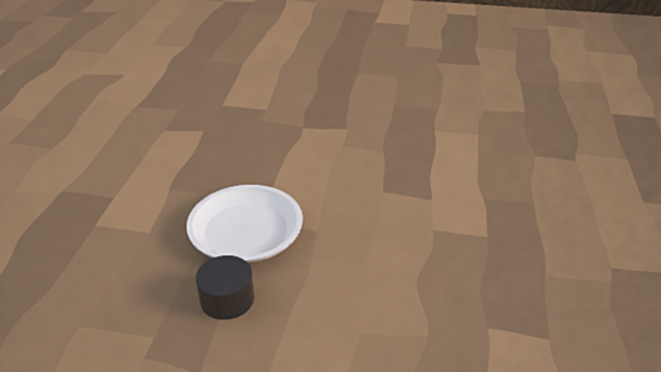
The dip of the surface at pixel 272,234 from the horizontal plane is 0°.
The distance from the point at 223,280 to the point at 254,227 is 56 millimeters.
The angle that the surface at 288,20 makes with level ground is 0°.
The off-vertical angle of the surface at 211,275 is 90°.
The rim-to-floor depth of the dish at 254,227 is 7 millimeters.
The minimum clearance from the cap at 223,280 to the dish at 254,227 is 4 millimeters.
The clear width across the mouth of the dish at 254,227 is 57 millimeters.
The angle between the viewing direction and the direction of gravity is 52°.
